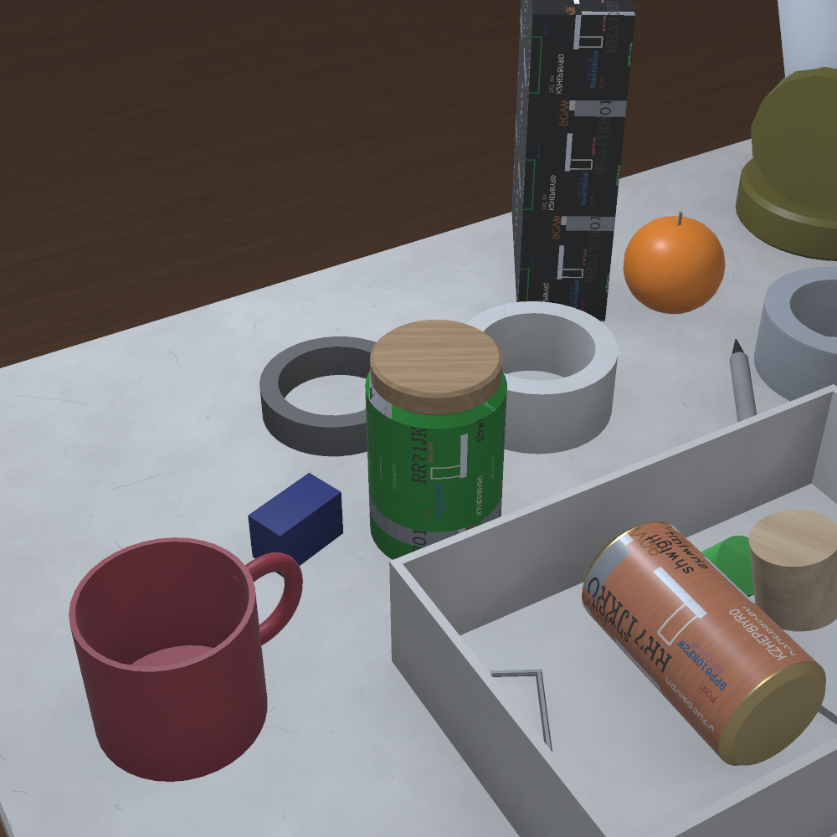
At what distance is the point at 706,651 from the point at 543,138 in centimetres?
38.9

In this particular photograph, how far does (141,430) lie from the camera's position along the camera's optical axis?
884 mm

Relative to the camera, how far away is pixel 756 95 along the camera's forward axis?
3.044 meters

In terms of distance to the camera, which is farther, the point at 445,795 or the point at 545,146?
the point at 545,146

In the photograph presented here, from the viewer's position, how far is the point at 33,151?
2.841 metres

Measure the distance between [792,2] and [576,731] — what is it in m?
0.579

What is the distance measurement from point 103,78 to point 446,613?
2.679m

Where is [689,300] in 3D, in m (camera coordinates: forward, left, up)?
(0.957, -0.193, 0.084)

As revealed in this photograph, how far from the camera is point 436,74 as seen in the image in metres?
3.143

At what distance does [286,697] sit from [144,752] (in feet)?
0.279

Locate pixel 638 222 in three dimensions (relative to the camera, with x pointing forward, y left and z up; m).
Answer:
(1.094, -0.179, 0.160)

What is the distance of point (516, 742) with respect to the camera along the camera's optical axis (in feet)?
1.993

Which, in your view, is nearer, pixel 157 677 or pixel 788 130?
pixel 157 677

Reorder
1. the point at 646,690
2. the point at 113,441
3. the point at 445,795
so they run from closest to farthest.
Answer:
the point at 445,795 → the point at 646,690 → the point at 113,441

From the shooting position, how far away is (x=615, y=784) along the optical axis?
25.98 inches

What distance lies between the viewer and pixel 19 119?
9.723 ft

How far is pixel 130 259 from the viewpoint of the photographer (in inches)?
98.42
